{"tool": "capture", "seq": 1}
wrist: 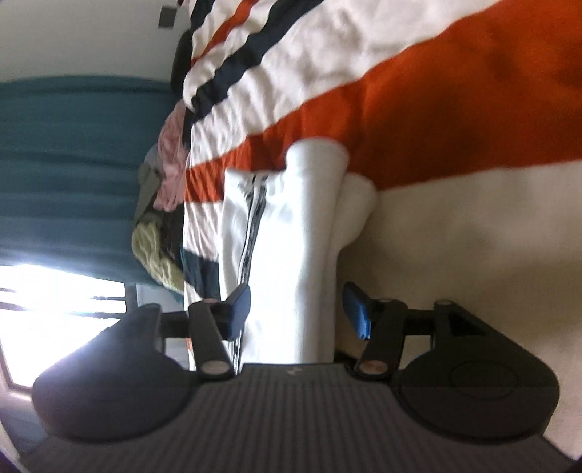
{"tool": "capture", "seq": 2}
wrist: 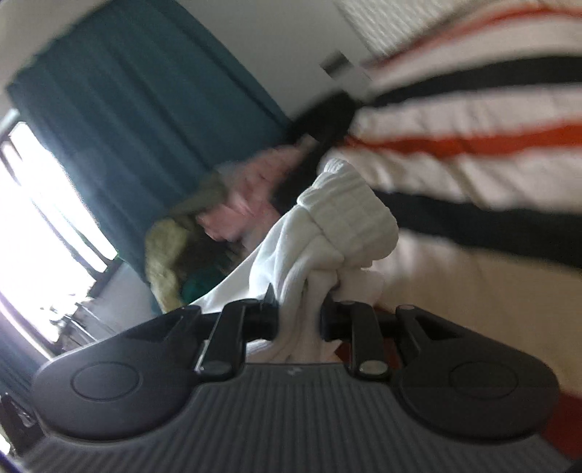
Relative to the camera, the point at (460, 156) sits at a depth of 0.403 m.
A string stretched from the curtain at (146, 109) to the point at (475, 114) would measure 1.685 m.
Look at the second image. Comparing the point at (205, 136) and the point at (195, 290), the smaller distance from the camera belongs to the point at (195, 290).
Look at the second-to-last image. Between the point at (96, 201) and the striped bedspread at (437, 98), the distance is 1.835 m.
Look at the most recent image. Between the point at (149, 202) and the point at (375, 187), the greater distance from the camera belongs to the point at (149, 202).
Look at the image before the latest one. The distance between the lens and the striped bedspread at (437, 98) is 0.111 m.
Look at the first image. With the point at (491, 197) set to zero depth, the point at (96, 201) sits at 1.277 m.
